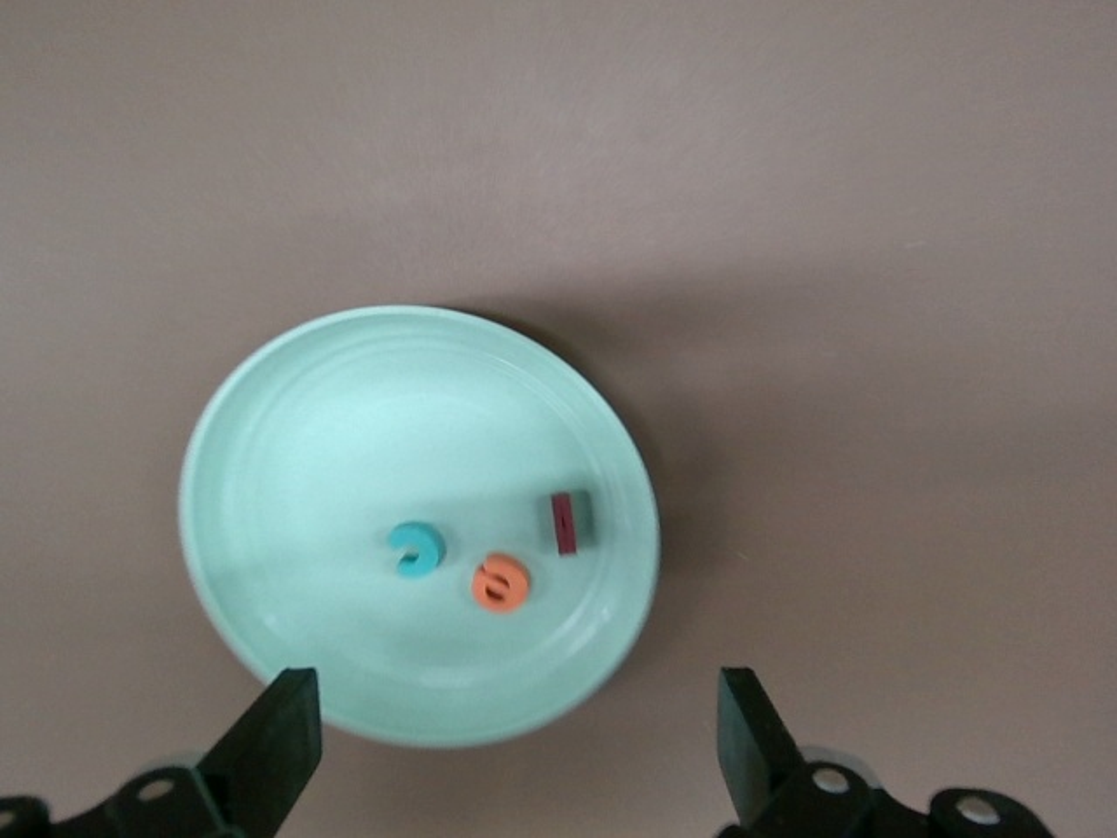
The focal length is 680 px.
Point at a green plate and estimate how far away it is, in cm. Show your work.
Position in the image: (278, 456)
Opposite edges: (180, 528), (658, 528)
Size in pixels = 658 − 180 = 478 px
Actual size ≈ 19.7 cm
Depth = focal length × actual size / size in pixels = 680 × 19.7 / 478 = 28.0 cm
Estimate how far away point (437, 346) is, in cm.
26.6
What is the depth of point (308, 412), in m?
0.279
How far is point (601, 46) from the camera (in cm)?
24.8
